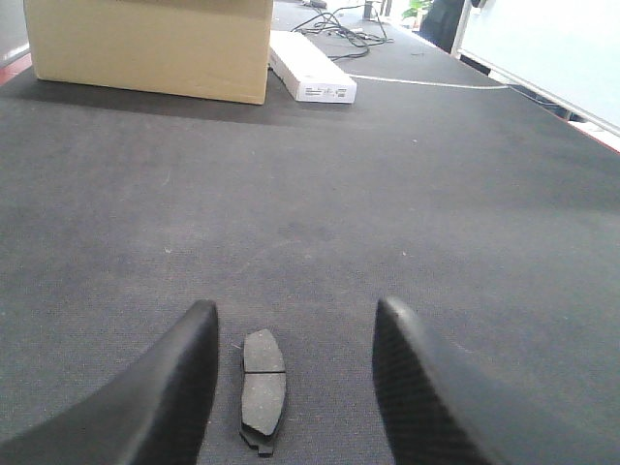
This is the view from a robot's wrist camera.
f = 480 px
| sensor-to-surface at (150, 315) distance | 0.438 metres |
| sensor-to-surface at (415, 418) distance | 0.091 metres |
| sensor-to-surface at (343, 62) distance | 1.493 metres |
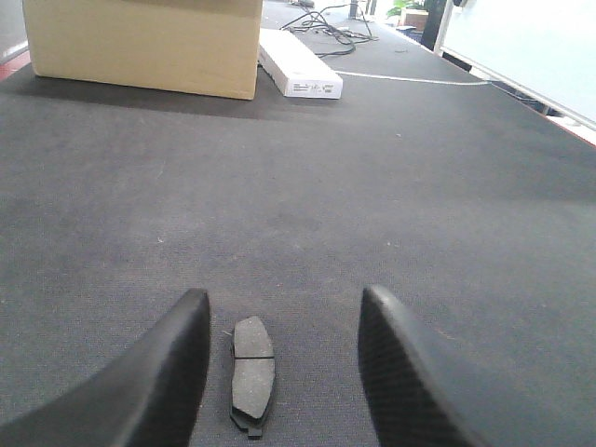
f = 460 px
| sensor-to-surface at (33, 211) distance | 0.544 metres |
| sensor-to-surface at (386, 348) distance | 0.098 metres |
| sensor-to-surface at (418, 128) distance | 1.002 metres |
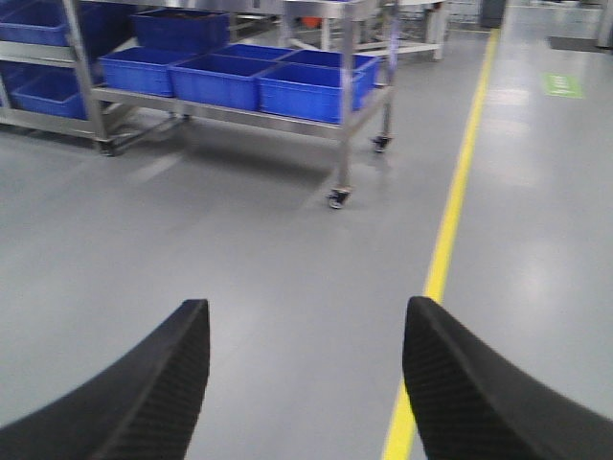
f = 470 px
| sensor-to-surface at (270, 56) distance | 2.689 metres |
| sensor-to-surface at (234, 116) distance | 2.235 metres |
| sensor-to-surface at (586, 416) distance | 0.069 metres |
